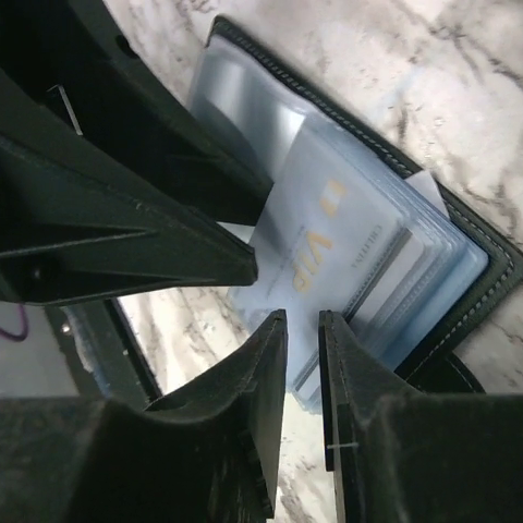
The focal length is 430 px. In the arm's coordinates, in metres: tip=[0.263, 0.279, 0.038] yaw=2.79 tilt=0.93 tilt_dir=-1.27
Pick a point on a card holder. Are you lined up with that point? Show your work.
Card holder: pixel (505, 272)
Where the gripper would land if lowered straight down: (322, 314)
Offset right in the picture ≈ 0.059 m
Offset up in the picture ≈ 0.019 m
Picture right, in the arm's axes = (cos(yaw), sin(yaw)) = (cos(2.79), sin(2.79)) = (-0.939, 0.344)
Picture up, in the arm's axes = (-sin(yaw), cos(yaw)) = (-0.344, -0.939)
Move = offset right * picture right + offset up * picture up = 0.059 * (-0.939, 0.344) + 0.019 * (-0.344, -0.939) = (-0.062, 0.002) m
Target = tip + move = (0.263, 0.279) + (-0.062, 0.002) = (0.201, 0.281) m
Length of the move = sqrt((-0.062)^2 + 0.002^2) = 0.062 m
Lined up (within 0.02 m)? 0.062 >= 0.02, so no
